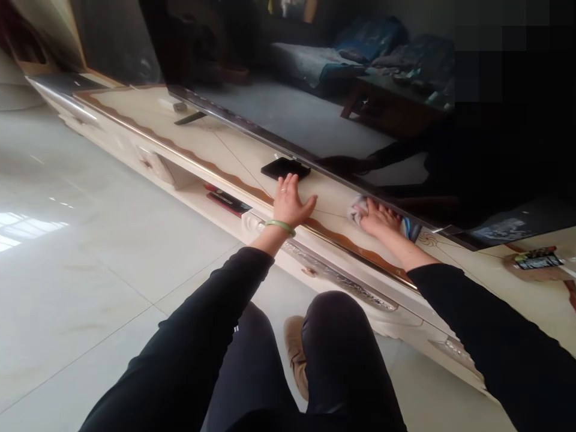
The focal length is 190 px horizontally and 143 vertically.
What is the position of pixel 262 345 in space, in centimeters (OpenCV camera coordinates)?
(-5.8, 38.5, 41.3)

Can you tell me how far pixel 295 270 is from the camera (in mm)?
628

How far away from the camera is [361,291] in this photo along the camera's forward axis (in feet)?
1.604

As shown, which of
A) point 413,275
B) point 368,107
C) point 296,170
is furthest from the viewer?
point 368,107

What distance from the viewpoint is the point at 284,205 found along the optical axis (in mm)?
374

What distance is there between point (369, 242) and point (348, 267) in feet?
0.354

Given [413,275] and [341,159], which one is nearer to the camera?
[413,275]

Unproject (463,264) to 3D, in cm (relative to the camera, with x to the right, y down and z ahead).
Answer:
(42.2, 15.4, 43.5)

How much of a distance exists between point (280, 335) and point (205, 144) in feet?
2.698

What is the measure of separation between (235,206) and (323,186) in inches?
15.64

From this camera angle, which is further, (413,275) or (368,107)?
(368,107)

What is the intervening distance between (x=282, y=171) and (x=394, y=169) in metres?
0.438

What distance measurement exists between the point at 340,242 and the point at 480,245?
41.5cm

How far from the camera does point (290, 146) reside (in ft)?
1.944

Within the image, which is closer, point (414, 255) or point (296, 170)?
point (414, 255)

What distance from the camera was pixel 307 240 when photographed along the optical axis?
0.461 metres

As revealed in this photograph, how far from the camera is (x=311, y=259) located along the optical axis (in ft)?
1.683

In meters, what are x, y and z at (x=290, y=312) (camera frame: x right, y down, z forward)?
(0.011, 0.478, 0.691)

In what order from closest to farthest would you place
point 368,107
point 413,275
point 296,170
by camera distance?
1. point 413,275
2. point 296,170
3. point 368,107

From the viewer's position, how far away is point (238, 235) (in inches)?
27.31

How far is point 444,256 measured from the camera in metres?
0.440

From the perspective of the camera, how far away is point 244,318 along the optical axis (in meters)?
0.444

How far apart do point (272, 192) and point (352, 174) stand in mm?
259
